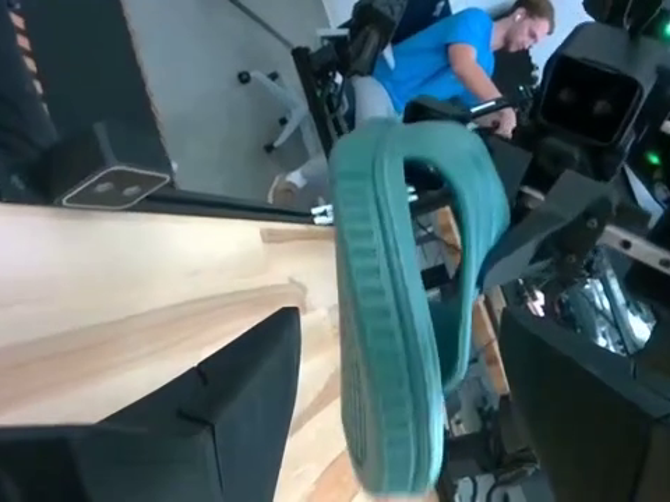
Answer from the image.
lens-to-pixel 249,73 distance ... 246.1 centimetres
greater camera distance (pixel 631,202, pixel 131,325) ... pixel 131,325
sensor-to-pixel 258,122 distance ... 237.7 centimetres
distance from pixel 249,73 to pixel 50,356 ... 247.0 centimetres
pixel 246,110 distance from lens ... 229.5 centimetres
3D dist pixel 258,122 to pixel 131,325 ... 223.7 centimetres
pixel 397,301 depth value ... 13.0 centimetres
